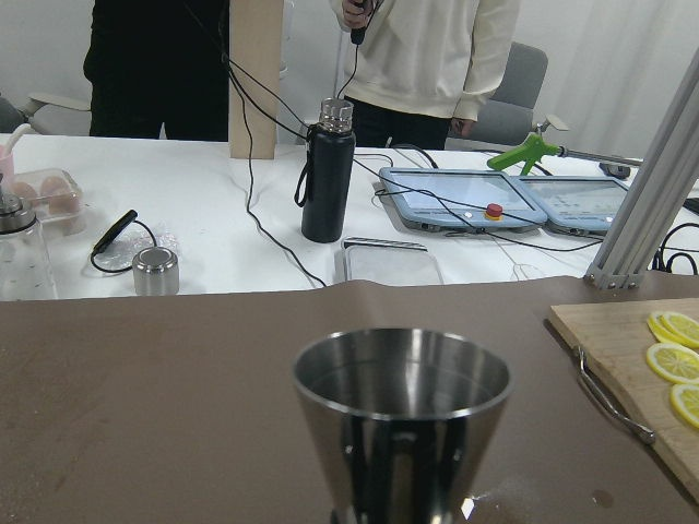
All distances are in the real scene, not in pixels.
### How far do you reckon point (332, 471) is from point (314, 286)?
517 mm

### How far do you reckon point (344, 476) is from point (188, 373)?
257 mm

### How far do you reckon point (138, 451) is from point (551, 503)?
317 mm

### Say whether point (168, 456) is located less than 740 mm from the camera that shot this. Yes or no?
yes

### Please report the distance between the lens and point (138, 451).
378 mm

